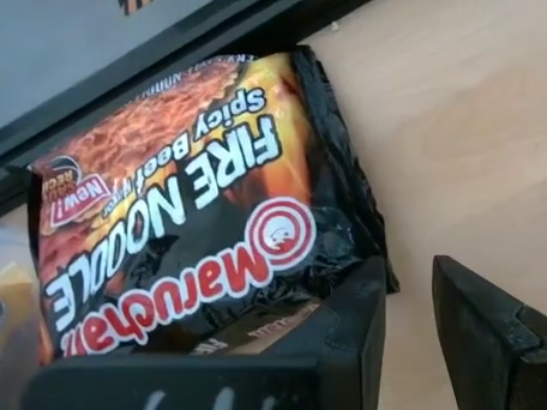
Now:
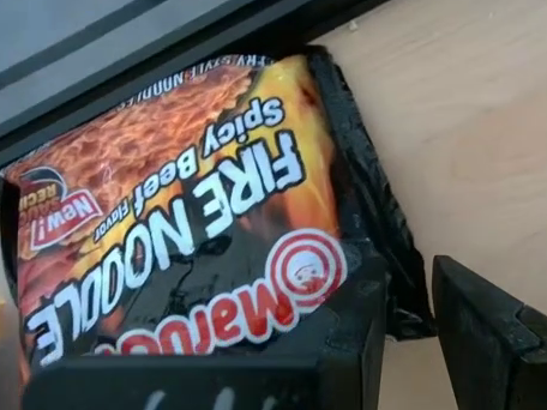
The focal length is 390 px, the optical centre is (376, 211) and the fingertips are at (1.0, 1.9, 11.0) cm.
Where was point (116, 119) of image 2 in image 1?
[124, 113]
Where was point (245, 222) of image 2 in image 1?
[228, 194]
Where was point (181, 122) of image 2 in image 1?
[177, 112]
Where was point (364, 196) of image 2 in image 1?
[337, 171]
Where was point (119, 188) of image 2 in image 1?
[124, 171]
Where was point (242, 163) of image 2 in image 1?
[227, 144]
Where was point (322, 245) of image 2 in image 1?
[294, 211]
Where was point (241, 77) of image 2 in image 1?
[229, 71]
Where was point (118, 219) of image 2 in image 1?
[122, 197]
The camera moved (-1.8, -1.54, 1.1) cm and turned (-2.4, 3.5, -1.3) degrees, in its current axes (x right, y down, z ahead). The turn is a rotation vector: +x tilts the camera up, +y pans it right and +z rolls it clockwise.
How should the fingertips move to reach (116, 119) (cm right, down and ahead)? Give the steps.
Same point in image 1: (124, 113)
Lens distortion: small
Corrected for the turn = (124, 113) rotated by (2.4, -3.5, 1.3) degrees = (88, 84)
Parallax in y = 84 - 119 = -35 px
Pixels from centre = 84 - 211 = -127 px
Depth = (focal length · move down - pixels from centre · move ahead) / parallax = (390 · (-1.54) - (-127) · 1.1) / (-35) = (-600.6 - (-139.7)) / (-35) = -460.9 / (-35) = 13.2 cm
Right of the camera = (x - centre x) · depth / focal length = (116 - 376) · 13.2 / 390 = -8.8 cm
Down from the camera = (y - centre y) · depth / focal length = (119 - 211) · 13.2 / 390 = -3.1 cm
Offset = (right, down, depth) - fingertips = (-8.8, -3.1, 13.2) - (1.0, 1.9, 11.0) = (-9.8, -5.0, 2.2) cm
If I closed now, would that point be between the fingertips? no
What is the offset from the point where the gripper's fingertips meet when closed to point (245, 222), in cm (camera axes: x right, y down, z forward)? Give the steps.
Same point in image 1: (228, 194)
Lens distortion: small
Corrected for the turn = (228, 194) rotated by (2.4, -3.5, 1.3) degrees = (200, 173)
Parallax in y = 173 - 222 = -49 px
Pixels from centre = 173 - 211 = -38 px
Depth = (focal length · move down - pixels from centre · move ahead) / parallax = (390 · (-1.54) - (-38) · 1.1) / (-49) = (-600.6 - (-41.8)) / (-49) = -558.8 / (-49) = 11.4 cm
Right of the camera = (x - centre x) · depth / focal length = (245 - 376) · 11.4 / 390 = -3.8 cm
Down from the camera = (y - centre y) · depth / focal length = (222 - 211) · 11.4 / 390 = 0.3 cm
Offset = (right, down, depth) - fingertips = (-3.8, 0.3, 11.4) - (1.0, 1.9, 11.0) = (-4.8, -1.6, 0.4) cm
If I closed now, would that point be between the fingertips? maybe
